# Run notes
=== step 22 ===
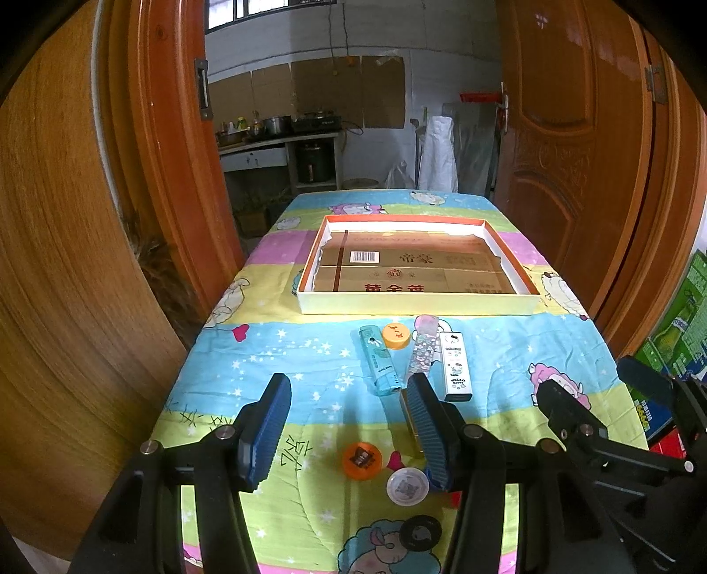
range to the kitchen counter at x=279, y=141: 147 cm
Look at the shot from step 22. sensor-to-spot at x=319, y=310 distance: 31 cm
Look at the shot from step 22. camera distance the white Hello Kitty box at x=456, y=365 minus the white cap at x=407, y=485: 8 cm
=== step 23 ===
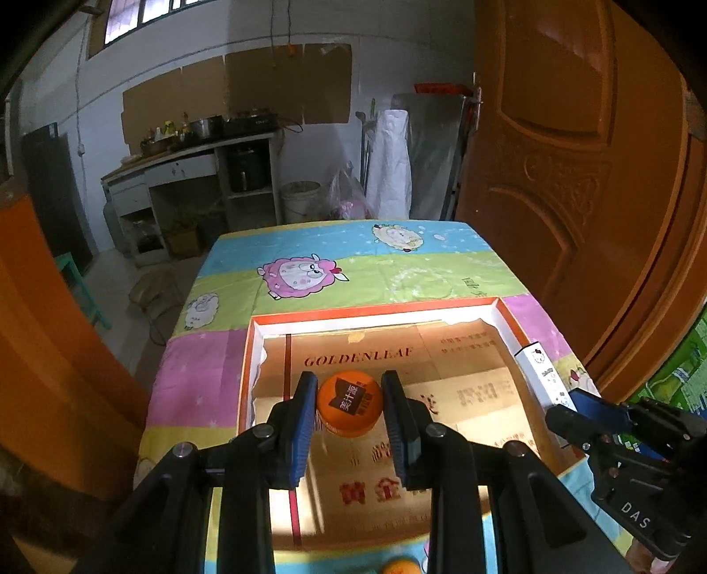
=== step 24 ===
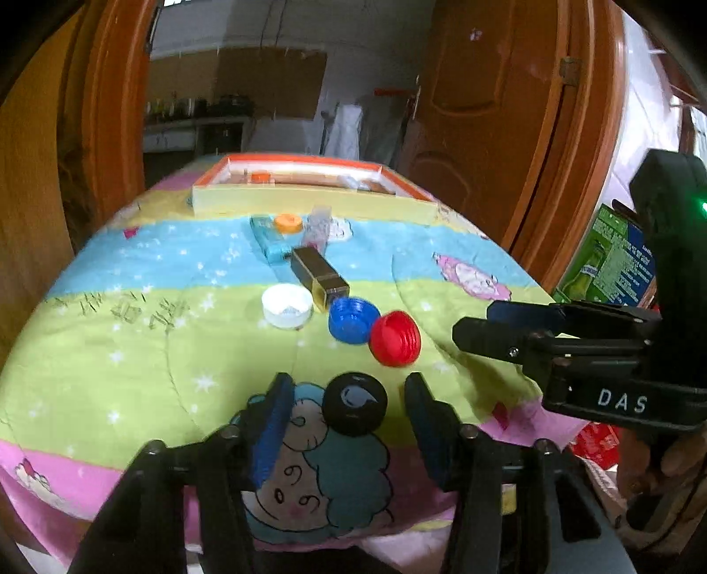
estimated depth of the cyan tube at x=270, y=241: 22 cm
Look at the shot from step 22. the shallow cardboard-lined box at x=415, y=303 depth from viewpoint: 30 cm
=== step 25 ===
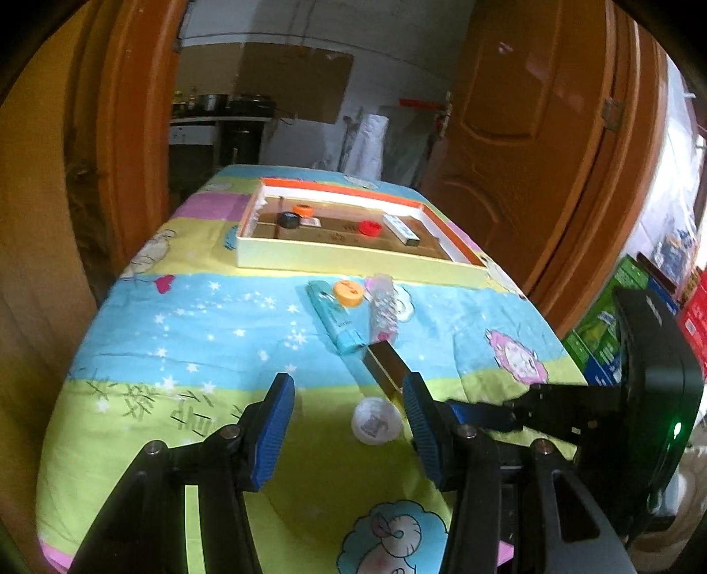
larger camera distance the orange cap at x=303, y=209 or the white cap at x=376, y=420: the orange cap
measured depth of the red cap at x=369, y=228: 36 cm
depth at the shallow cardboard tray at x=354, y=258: 27 cm
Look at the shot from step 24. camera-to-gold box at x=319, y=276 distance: 17 cm
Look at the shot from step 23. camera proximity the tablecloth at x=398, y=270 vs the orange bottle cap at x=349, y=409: the orange bottle cap
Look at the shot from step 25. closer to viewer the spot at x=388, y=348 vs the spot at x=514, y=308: the spot at x=388, y=348
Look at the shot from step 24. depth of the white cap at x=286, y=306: 16 cm
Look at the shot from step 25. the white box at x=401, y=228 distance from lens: 39 cm
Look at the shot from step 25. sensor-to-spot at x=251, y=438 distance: 7 cm
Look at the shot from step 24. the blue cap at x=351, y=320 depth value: 15 cm
